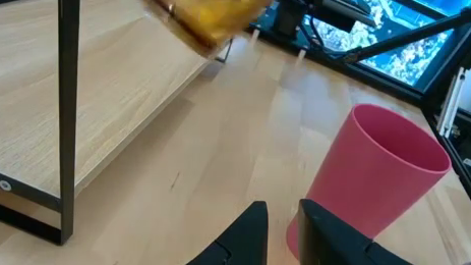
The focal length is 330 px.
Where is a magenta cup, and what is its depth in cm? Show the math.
Pixel: (386, 162)
Edge pixels: (333, 142), (419, 198)
Span in pixels = sqrt((419 - 333)^2 + (198 - 142)^2) = 103 px
Real span ≈ 6.8 cm
Depth = focal length * real span / span in pixels = 330 * 6.8 / 103 = 21.8 cm
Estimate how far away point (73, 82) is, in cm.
14.9
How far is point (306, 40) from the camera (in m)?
0.723
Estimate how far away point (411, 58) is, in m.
0.745
